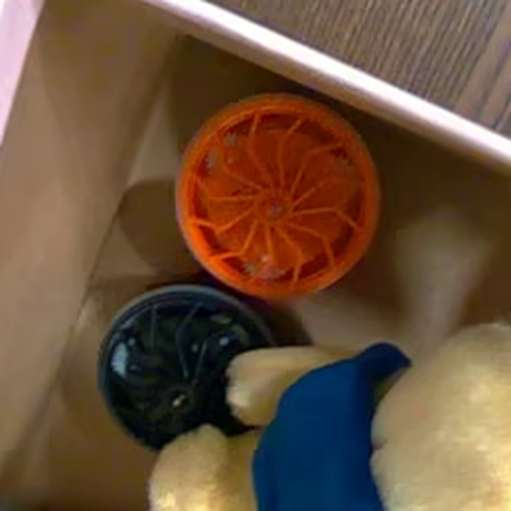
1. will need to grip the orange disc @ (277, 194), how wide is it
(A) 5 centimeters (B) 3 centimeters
(A)
